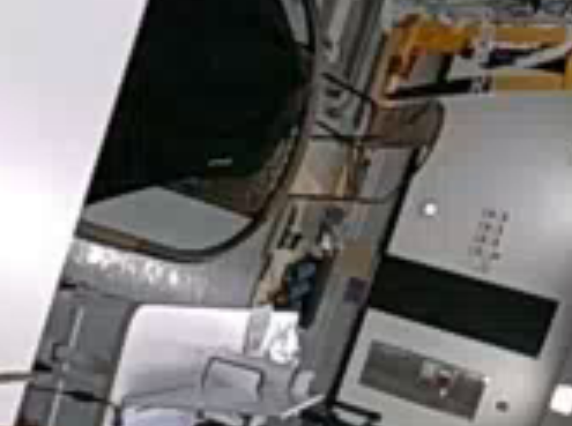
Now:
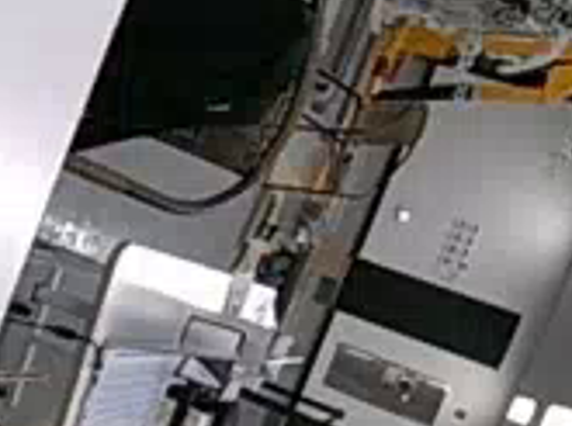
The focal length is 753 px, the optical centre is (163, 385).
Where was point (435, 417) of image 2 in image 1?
[475, 410]
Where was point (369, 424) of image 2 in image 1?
[408, 421]
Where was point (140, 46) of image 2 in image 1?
[141, 108]
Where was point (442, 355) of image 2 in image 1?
[479, 347]
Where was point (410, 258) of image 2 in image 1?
[440, 251]
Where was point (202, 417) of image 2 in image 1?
out of view
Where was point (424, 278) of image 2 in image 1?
[456, 271]
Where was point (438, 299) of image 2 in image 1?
[471, 291]
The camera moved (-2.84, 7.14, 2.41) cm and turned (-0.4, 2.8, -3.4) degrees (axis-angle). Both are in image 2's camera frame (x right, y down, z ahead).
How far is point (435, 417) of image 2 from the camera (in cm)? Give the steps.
Same point in image 1: (475, 410)
Lens distortion: small
Corrected for the turn = (475, 410) rotated by (0.4, -2.8, 3.4) degrees = (431, 421)
Parallax in x = 431 - 435 = -4 px, too small to triangulate
Estimated depth ≈ 937.9 cm
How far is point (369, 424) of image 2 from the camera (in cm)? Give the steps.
Same point in image 1: (408, 421)
Lens distortion: small
Corrected for the turn = (408, 421) rotated by (0.4, -2.8, 3.4) degrees = (365, 428)
Parallax in x = 365 - 369 = -4 px, too small to triangulate
Estimated depth ≈ 964.0 cm
